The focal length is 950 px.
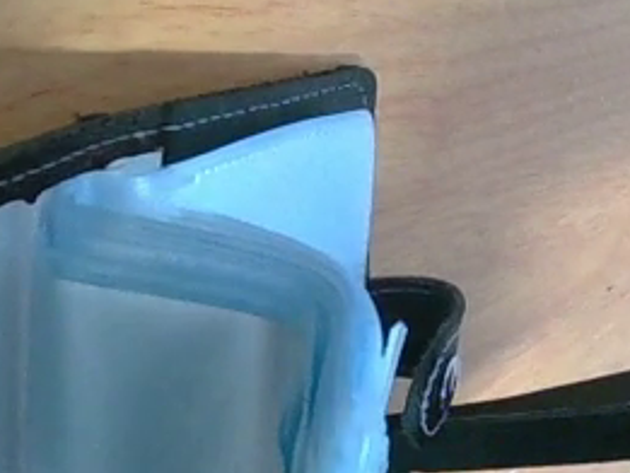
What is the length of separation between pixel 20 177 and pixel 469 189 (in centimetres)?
12.6

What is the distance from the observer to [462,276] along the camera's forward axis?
0.220m

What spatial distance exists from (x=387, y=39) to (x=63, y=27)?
0.072 meters

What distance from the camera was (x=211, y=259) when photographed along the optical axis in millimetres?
110

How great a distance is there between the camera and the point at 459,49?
0.195 m

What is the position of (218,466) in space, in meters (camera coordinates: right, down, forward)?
(-0.013, 0.031, 0.126)

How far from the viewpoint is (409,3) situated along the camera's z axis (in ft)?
0.576

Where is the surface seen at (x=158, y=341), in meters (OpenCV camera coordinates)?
(-0.020, 0.013, 0.119)

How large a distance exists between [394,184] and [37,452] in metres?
0.095

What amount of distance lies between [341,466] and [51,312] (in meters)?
0.043

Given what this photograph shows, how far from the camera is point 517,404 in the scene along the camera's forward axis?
175 millimetres

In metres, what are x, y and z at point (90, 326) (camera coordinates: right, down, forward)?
(-0.027, 0.011, 0.114)

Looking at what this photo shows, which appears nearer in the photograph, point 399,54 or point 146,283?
point 146,283

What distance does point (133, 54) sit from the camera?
12.6 cm

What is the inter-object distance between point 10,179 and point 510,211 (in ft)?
0.497

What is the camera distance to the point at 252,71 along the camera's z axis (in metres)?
0.145

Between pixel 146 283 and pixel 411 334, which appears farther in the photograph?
pixel 411 334

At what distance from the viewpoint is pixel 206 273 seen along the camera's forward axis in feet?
0.361

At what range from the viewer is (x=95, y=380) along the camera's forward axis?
0.116m
